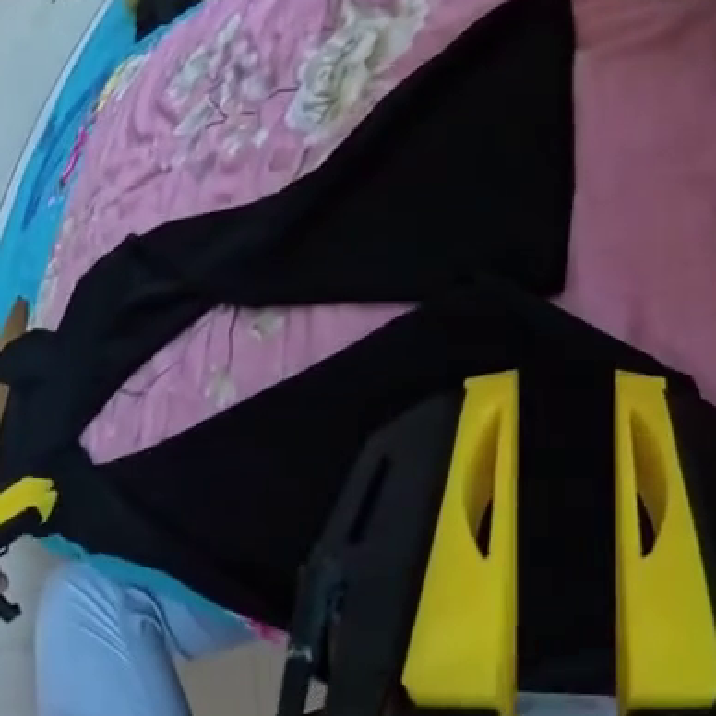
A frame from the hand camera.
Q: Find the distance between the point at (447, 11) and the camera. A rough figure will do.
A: about 40cm
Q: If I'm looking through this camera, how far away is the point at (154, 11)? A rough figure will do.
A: about 106cm
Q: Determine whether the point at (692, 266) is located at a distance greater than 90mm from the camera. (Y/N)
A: Y
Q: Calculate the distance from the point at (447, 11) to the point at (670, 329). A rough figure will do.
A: about 36cm
